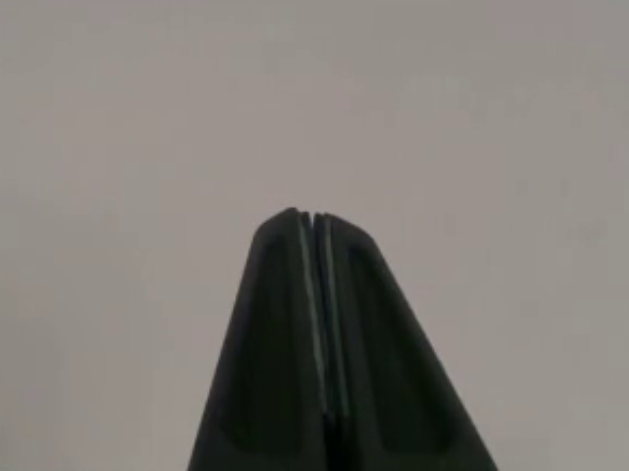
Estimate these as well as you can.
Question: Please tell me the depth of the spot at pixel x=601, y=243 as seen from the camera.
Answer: About 403 millimeters.

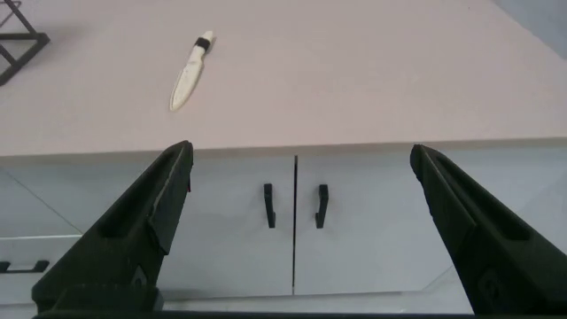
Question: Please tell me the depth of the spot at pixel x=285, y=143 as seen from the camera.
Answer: About 348 millimeters.

